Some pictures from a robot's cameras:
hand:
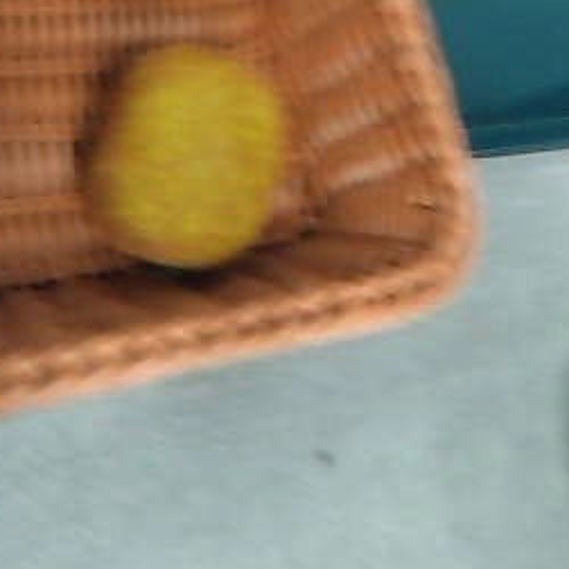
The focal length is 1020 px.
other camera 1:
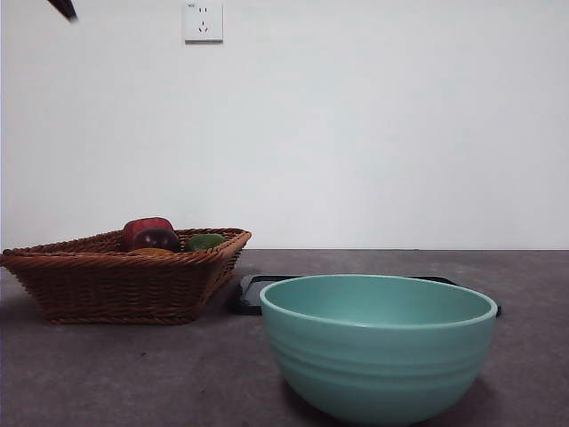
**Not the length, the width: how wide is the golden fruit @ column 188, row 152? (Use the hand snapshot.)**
approximately 2.4 in

